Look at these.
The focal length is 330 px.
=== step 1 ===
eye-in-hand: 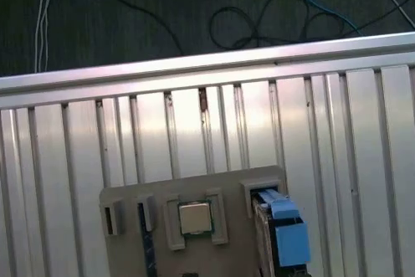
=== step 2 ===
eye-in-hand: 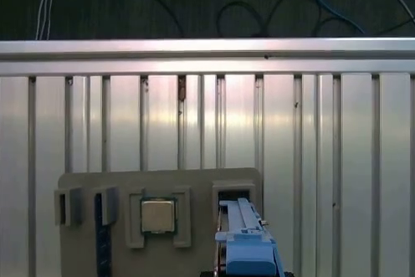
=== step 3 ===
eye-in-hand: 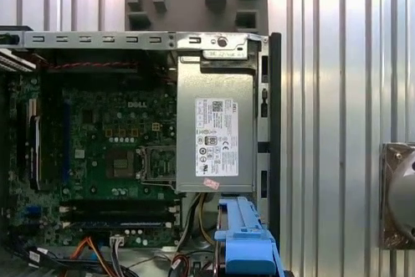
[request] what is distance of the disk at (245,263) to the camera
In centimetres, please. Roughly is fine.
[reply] 12
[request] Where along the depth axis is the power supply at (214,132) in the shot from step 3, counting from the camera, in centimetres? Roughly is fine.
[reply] 33
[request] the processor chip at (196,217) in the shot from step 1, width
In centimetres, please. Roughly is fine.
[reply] 3
